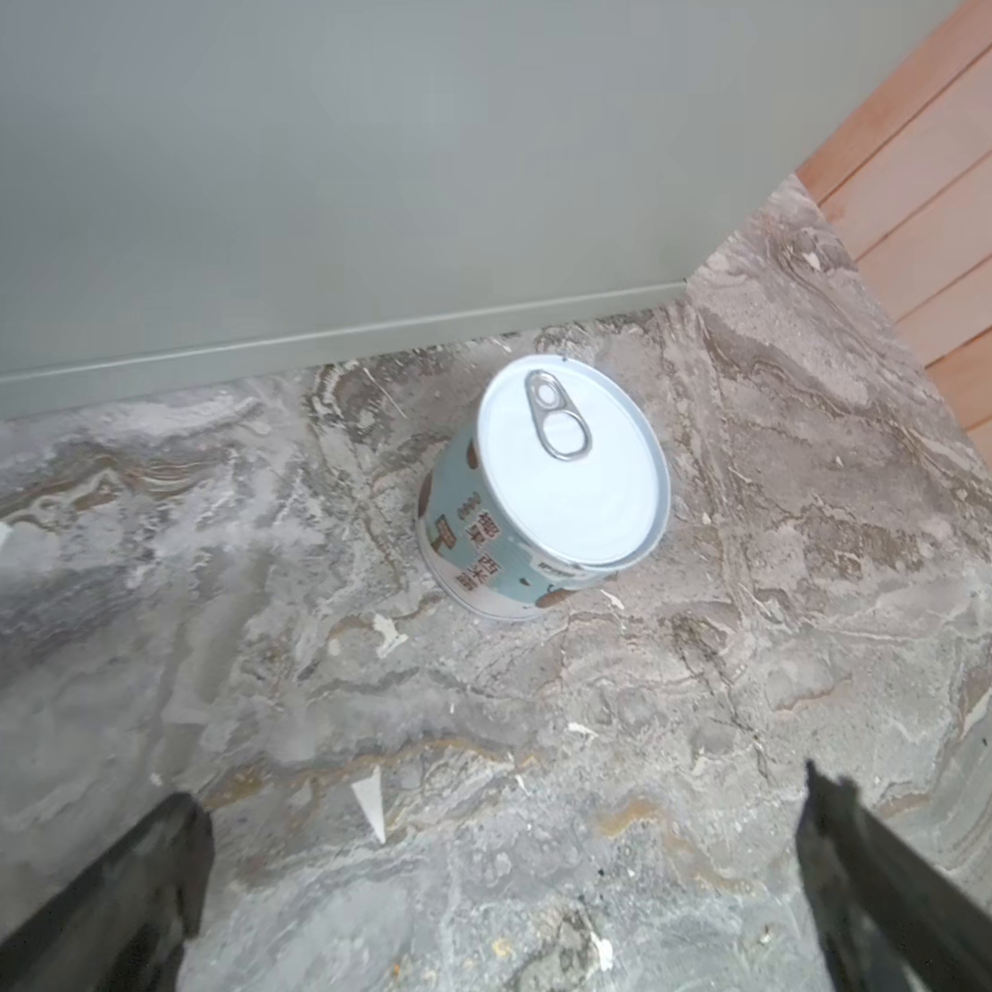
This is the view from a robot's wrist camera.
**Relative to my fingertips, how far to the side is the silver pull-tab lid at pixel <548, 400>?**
About 2.0 centimeters to the right, I think.

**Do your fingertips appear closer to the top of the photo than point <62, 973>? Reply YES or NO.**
YES.

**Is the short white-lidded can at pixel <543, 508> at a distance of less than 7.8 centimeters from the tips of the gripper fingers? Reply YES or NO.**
NO

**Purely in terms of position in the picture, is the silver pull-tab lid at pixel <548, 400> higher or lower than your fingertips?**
The silver pull-tab lid at pixel <548, 400> is higher in the picture.

